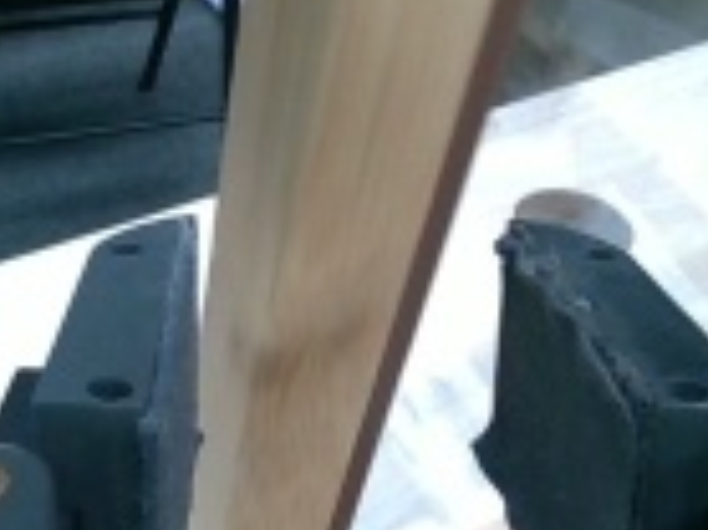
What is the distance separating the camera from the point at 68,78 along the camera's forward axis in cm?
168.3

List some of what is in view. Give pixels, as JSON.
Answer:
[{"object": "rail", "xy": [379, 33]}]

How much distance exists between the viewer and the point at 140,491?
0.077 meters

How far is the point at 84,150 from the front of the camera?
155.5cm

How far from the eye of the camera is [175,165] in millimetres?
1556

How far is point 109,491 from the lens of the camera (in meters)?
0.077
